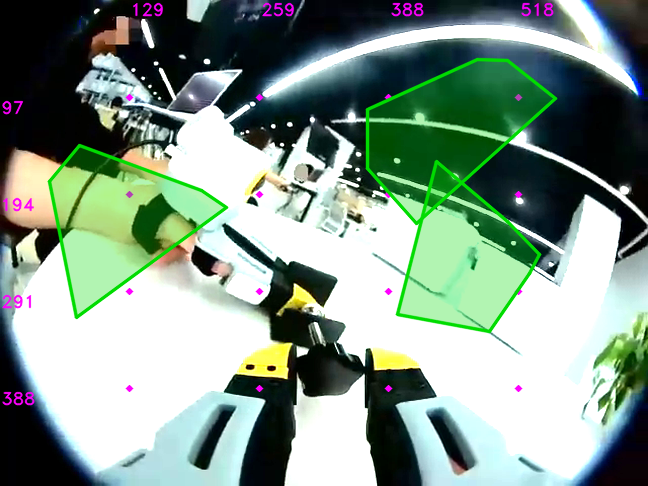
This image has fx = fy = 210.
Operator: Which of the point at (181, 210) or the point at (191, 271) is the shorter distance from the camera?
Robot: Going with the point at (181, 210).
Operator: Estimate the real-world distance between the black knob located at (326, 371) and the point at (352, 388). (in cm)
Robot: Roughly 6.2 centimetres.
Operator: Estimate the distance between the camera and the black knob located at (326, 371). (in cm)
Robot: 9.7 centimetres from the camera.
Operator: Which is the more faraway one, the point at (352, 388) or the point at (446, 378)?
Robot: The point at (446, 378), it's more distant.
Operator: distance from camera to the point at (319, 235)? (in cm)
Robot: Roughly 72.1 centimetres.
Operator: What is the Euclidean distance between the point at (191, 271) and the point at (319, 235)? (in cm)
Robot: Roughly 56.2 centimetres.
